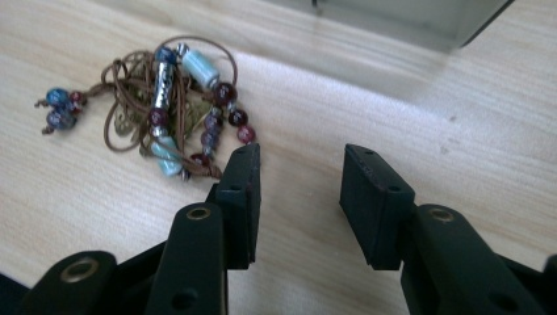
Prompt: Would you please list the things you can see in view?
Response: I can see a tangled brown cord with colourful beads, two black gripper fingers, a light wood-grain surface and part of a pale grey object.

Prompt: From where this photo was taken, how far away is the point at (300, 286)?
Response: approx. 11.2 centimetres

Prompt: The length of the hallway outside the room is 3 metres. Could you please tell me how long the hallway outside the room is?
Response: The hallway outside the room is 3 metres long.

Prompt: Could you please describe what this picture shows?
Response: A black two-fingered gripper is open above a light wood-grain surface, with a tangled beaded cord lying to the left and part of a pale grey object at the top.

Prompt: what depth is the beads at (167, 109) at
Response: approx. 11.9 centimetres

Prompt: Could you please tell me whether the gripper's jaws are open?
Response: Yes, the gripper's jaws are open.

